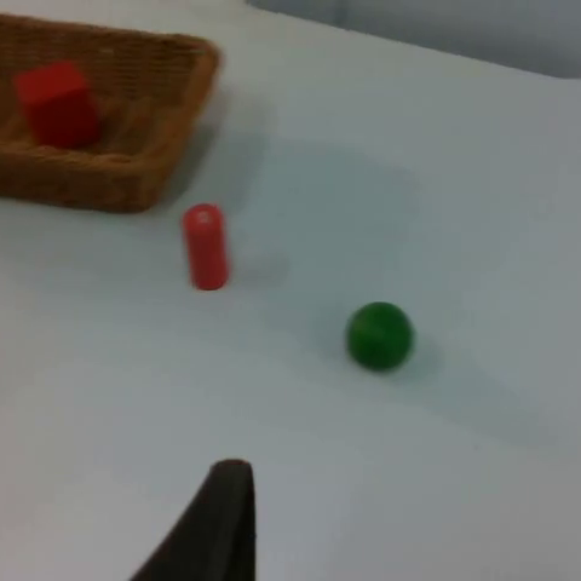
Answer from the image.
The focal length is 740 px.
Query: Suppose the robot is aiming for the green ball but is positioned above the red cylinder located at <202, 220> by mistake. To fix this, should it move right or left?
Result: right
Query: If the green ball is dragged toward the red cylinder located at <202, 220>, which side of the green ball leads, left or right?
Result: left
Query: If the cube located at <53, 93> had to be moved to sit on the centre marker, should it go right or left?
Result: right
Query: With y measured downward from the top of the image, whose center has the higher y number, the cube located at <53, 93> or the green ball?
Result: the green ball
